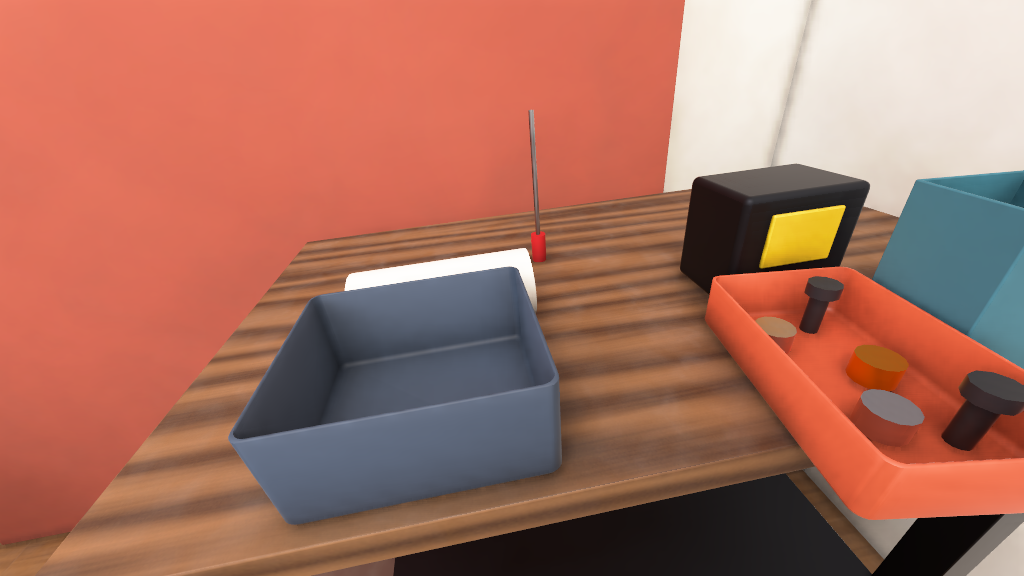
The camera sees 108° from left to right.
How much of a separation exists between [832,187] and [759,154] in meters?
0.751

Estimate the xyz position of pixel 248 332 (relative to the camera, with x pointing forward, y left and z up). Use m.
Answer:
(0.482, 0.335, -0.057)

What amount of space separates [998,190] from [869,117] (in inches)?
23.73

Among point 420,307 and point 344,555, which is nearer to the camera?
point 344,555

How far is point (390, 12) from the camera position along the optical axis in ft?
2.109

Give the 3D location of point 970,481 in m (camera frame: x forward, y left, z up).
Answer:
(0.210, -0.255, -0.108)

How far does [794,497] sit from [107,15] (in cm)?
151.4

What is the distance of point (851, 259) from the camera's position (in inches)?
19.88

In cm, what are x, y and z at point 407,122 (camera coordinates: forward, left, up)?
(72.8, 20.1, 31.9)

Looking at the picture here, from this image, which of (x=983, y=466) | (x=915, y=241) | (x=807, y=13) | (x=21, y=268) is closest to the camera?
(x=983, y=466)

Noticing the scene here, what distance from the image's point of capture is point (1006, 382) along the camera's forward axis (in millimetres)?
243

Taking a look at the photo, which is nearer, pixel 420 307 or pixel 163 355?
pixel 420 307

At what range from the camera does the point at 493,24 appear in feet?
2.210

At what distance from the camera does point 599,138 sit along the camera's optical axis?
31.47 inches

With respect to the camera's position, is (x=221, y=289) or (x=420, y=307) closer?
(x=420, y=307)

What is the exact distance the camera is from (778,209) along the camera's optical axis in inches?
14.90

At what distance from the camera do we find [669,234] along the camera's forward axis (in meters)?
0.626

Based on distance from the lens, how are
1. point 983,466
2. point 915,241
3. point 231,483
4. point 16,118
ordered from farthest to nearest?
point 16,118 → point 915,241 → point 231,483 → point 983,466

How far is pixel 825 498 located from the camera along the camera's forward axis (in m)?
1.007

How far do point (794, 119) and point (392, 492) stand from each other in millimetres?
1168

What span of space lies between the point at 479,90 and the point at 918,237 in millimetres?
661

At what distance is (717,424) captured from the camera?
0.303 meters

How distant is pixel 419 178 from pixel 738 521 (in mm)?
954
